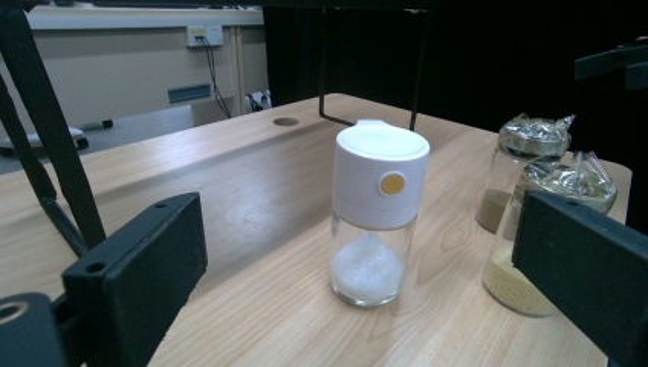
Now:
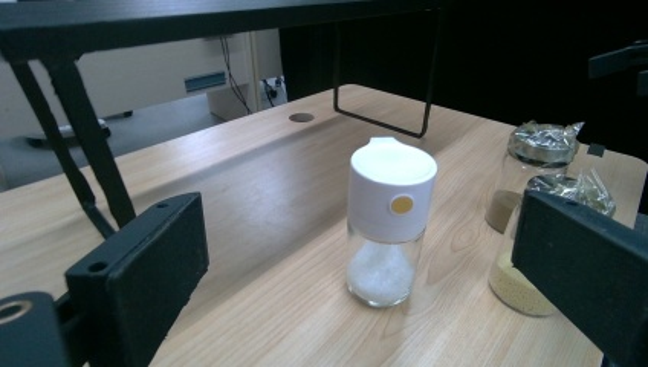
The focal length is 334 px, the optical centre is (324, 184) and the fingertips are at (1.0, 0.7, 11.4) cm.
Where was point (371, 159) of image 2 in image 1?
[358, 137]
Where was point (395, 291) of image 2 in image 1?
[383, 288]
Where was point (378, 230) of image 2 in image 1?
[366, 214]
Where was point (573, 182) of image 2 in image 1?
[571, 167]
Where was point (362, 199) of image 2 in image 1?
[349, 178]
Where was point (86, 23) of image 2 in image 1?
out of view
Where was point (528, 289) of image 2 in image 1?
[524, 288]
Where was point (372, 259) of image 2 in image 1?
[358, 254]
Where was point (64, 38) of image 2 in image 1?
out of view
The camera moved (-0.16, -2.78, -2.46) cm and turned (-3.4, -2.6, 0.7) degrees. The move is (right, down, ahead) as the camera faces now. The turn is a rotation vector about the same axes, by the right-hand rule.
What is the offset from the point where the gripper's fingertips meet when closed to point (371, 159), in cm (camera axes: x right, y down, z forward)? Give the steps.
In image 1: (358, 137)
Lens distortion: small
With the camera's turn undone = (358, 137) rotated by (3.4, 2.6, -0.7) degrees = (373, 116)
Parallax in y = 116 - 159 = -43 px
Pixels from centre = 116 - 184 = -68 px
Depth = (focal length × move down - pixels from centre × move ahead) / parallax = (334 × (-2.78) - (-68) × (-2.46)) / (-43) = (-928.52 - 167.28) / (-43) = -1095.8 / (-43) = 25.5 cm
Right of the camera = (x - centre x) × depth / focal length = (371 - 324) × 25.5 / 334 = 3.6 cm
Down from the camera = (y - centre y) × depth / focal length = (159 - 184) × 25.5 / 334 = -1.9 cm
Offset = (right, down, depth) - fingertips = (3.6, -1.9, 25.5) - (1.0, 0.7, 11.4) = (2.6, -2.6, 14.1) cm
Between the fingers? no
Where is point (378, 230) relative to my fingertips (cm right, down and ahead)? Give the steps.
In image 1: (366, 214)
Lens distortion: small
With the camera's turn undone = (366, 214) rotated by (3.4, 2.6, -0.7) degrees = (382, 194)
Parallax in y = 194 - 230 = -36 px
Pixels from centre = 194 - 184 = 10 px
Depth = (focal length × move down - pixels from centre × move ahead) / parallax = (334 × (-2.78) - 10 × (-2.46)) / (-36) = (-928.52 - (-24.6)) / (-36) = -903.92 / (-36) = 25.1 cm
Right of the camera = (x - centre x) × depth / focal length = (378 - 324) × 25.1 / 334 = 4.1 cm
Down from the camera = (y - centre y) × depth / focal length = (230 - 184) × 25.1 / 334 = 3.5 cm
Offset = (right, down, depth) - fingertips = (4.1, 3.5, 25.1) - (1.0, 0.7, 11.4) = (3.1, 2.8, 13.7) cm
Between the fingers? no
